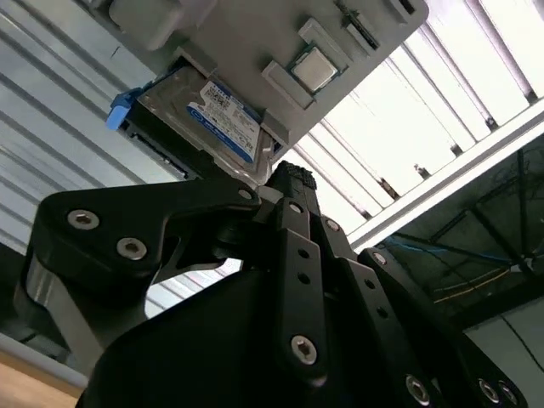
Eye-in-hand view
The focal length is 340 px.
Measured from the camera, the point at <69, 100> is 34.6 cm away.
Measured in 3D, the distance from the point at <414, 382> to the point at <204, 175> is 16.9 cm.
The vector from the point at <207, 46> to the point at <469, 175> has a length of 30.6 cm.
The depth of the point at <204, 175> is 21.0 cm.
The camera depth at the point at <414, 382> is 6.6 cm.
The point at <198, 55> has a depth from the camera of 29.2 cm.
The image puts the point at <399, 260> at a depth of 144.1 cm.
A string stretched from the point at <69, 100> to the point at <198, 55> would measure 15.7 cm.
